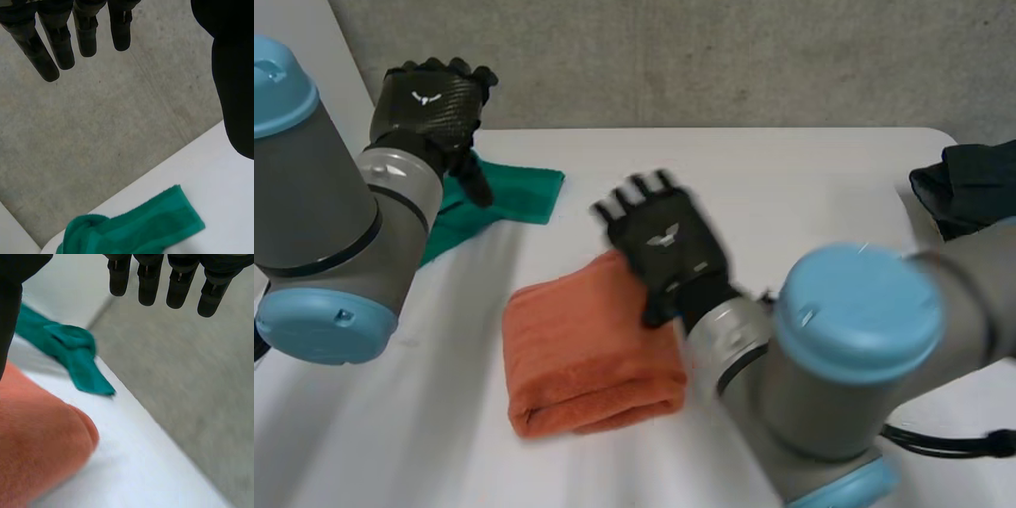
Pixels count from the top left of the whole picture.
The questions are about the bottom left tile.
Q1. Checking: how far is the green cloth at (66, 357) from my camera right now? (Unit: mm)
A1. The green cloth at (66, 357) sits about 497 mm away.

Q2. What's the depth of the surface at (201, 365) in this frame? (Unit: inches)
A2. That's 26.2 in.

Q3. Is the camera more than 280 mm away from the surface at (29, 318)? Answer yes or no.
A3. yes

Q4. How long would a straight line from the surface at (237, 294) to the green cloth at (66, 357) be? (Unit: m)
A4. It's about 0.543 m.

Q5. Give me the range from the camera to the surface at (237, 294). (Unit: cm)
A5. 65.1 cm from the camera.

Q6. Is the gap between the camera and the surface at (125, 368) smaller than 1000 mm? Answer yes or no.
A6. yes

